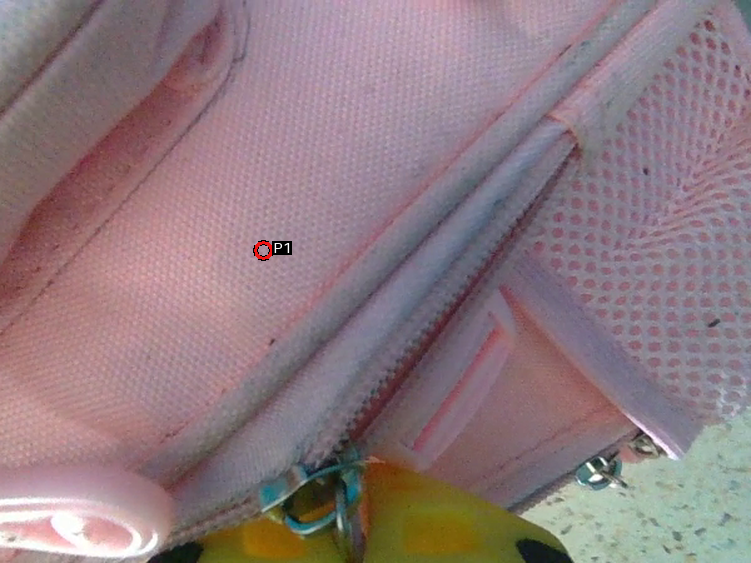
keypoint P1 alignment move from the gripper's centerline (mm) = left by 14, up by 48
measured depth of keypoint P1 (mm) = 70
